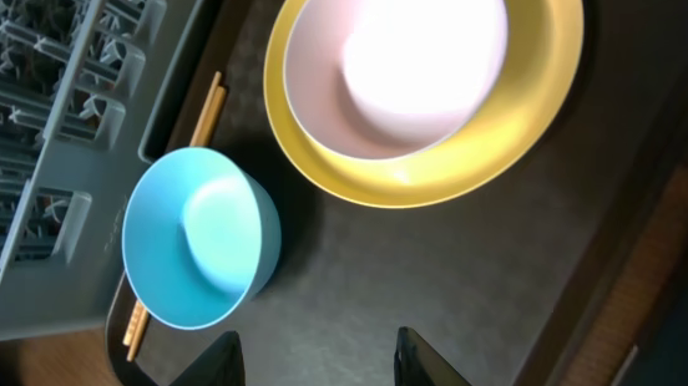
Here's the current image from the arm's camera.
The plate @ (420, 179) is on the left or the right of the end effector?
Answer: Right.
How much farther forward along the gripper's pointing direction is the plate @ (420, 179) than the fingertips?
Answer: About 0.159 meters.
